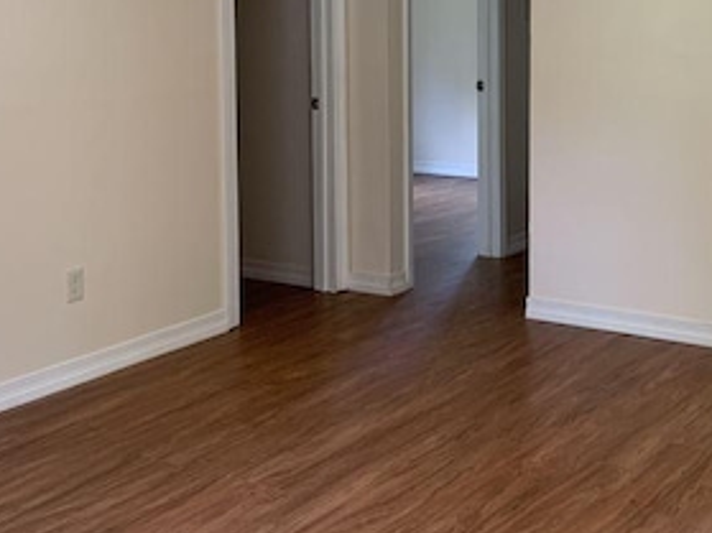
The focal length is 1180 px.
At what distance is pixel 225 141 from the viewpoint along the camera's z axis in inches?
190

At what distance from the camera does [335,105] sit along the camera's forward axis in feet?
17.8

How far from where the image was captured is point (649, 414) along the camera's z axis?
13.1 feet

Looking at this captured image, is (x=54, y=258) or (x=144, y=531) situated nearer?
(x=144, y=531)

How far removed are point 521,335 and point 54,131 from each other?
6.71 feet

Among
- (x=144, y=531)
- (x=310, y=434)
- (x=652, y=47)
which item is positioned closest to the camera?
(x=144, y=531)

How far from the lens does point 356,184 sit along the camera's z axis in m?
5.55

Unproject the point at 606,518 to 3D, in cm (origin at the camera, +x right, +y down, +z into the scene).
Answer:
(67, 67, 324)

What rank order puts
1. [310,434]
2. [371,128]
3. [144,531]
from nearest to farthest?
[144,531], [310,434], [371,128]

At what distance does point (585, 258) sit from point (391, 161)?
41.2 inches

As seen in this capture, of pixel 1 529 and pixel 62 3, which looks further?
pixel 62 3

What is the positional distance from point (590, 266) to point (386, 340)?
905 mm

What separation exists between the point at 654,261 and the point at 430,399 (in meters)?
1.22

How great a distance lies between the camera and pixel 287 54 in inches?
218

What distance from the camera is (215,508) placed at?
334 centimetres

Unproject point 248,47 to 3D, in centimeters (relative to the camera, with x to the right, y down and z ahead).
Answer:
(-52, -107, 569)

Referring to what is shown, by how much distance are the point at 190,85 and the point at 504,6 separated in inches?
79.7

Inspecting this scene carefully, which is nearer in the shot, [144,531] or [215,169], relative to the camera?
[144,531]

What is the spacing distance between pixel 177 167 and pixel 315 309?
1.06m

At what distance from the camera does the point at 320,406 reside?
161 inches

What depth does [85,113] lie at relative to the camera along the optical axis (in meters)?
4.21

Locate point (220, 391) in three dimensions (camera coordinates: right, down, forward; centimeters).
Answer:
(-48, 44, 426)

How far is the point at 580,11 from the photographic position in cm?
473
